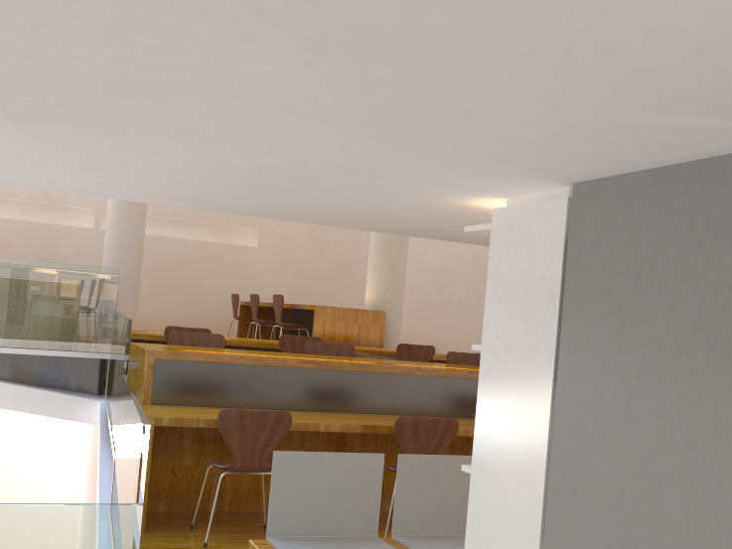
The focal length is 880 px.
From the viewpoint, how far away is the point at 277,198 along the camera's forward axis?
9.01 ft

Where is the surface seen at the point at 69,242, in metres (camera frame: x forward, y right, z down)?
(11.35, -3.82, -0.41)

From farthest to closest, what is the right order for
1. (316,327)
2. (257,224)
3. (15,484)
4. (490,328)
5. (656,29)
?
(257,224), (15,484), (316,327), (490,328), (656,29)

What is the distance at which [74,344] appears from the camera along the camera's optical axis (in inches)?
309

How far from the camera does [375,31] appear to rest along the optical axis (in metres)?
1.09

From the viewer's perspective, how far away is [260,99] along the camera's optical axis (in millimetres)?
1488

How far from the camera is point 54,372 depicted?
7.99 m

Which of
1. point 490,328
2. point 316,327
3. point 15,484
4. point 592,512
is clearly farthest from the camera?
point 15,484

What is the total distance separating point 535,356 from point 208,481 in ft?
11.3

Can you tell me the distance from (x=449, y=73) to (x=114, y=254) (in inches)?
354

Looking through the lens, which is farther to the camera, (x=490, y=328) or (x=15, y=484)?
(x=15, y=484)

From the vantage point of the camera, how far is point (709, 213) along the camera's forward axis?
162cm

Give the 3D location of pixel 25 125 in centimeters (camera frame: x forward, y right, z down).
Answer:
(190, -73, -32)

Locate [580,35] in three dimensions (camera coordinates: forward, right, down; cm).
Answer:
(104, 25, -28)

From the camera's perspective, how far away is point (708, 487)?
1.55m

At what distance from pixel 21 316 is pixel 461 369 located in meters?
4.07

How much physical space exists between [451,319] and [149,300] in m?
4.01

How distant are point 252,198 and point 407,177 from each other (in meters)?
0.80

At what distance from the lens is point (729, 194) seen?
158cm

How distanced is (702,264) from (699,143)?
0.76 feet

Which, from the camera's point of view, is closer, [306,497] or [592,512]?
[592,512]

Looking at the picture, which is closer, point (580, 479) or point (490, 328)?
point (580, 479)

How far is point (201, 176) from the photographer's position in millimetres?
2423
